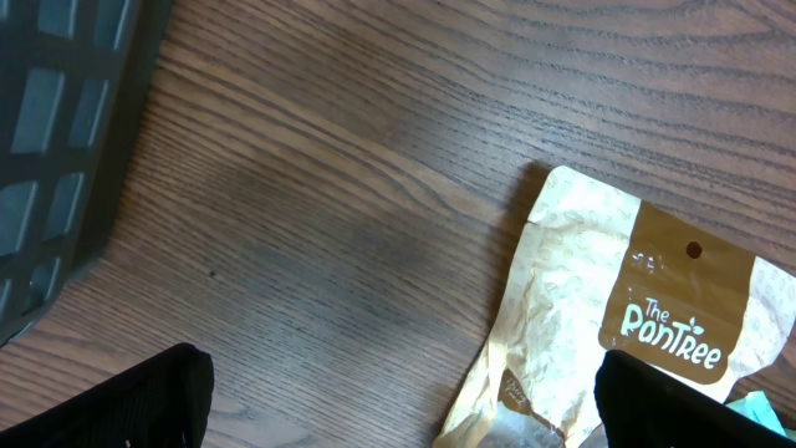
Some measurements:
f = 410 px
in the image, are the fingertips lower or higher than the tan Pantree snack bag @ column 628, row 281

lower

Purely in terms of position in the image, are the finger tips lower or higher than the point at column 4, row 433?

higher

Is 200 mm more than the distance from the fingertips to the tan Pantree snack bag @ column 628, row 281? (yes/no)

yes

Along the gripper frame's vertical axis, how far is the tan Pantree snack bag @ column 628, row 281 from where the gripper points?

down: 26 mm

